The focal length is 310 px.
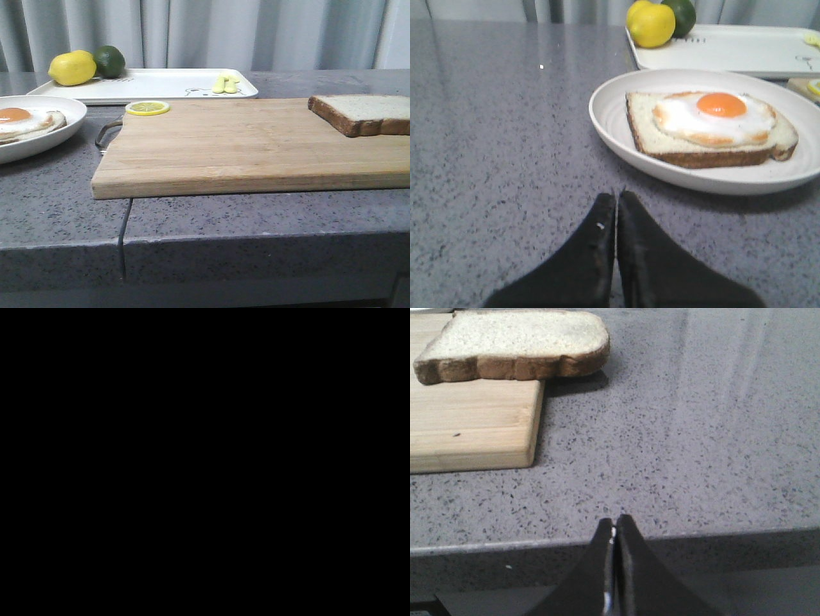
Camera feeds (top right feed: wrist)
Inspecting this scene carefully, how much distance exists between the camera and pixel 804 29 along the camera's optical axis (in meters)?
0.63

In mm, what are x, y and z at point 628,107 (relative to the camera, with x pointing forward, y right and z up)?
(292, 12, 30)

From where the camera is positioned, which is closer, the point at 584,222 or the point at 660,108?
the point at 584,222

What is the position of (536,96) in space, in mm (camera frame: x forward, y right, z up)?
(345, -87, 48)

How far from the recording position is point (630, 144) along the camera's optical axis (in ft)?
0.87

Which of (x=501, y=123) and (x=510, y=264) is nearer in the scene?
(x=510, y=264)

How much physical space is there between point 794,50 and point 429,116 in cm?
54.8

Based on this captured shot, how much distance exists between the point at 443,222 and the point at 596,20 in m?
0.61

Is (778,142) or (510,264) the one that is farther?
(778,142)

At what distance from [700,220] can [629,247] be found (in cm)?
12.1

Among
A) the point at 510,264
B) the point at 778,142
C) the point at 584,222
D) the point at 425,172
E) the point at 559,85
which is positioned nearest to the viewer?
the point at 584,222

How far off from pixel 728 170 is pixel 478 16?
62.1 centimetres

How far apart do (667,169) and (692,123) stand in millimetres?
74

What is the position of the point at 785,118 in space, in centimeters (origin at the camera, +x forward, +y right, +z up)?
(27.6, 14.8, 1.9)

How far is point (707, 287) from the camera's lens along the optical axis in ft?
0.20

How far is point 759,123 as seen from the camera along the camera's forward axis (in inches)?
10.25

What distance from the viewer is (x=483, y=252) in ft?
0.55

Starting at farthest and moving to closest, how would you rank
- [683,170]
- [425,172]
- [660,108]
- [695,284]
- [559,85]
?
[559,85] → [660,108] → [425,172] → [683,170] → [695,284]

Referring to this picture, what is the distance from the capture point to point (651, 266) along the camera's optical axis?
68mm

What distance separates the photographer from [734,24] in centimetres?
70.7

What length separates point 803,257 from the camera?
6.76 inches

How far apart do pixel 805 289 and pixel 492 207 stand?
0.584 ft

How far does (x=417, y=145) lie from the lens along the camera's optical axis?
255 mm
